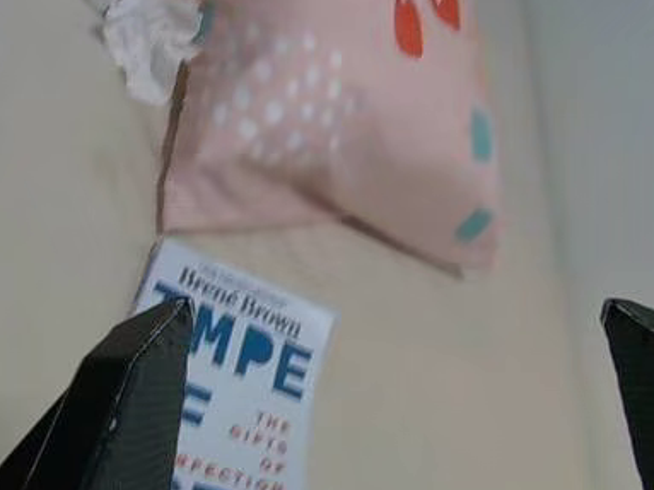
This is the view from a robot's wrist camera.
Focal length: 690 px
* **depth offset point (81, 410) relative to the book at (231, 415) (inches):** -16
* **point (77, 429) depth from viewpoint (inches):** 3
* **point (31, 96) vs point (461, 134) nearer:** point (31, 96)
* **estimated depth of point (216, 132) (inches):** 21
